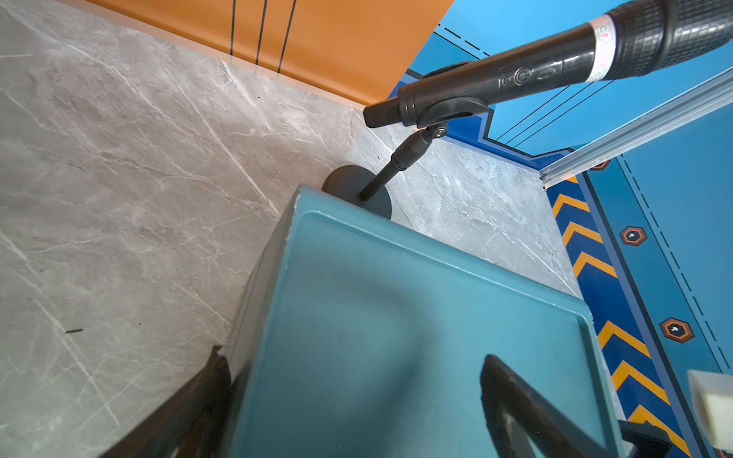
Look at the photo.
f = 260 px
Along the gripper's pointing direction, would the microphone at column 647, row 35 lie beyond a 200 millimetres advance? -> no
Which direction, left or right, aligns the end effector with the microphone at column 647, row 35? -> right
